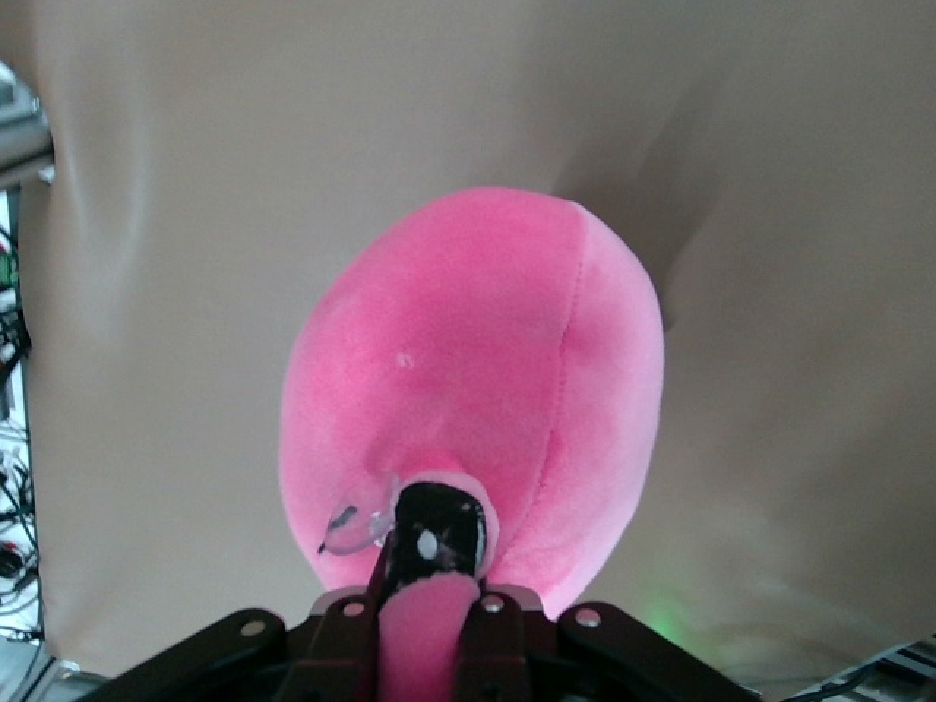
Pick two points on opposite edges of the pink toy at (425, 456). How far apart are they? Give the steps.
True size ~ 14.0 cm
Edges: (303, 548), (652, 288)
Apparent size = sqrt((652 - 303)**2 + (548 - 288)**2) = 435 px
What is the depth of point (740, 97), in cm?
41.2
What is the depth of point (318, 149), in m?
0.476
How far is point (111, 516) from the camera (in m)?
0.839
